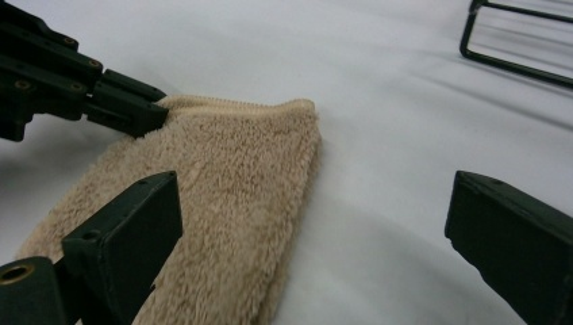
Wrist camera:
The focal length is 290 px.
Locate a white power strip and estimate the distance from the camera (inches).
Not visible
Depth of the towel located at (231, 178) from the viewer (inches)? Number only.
5.8
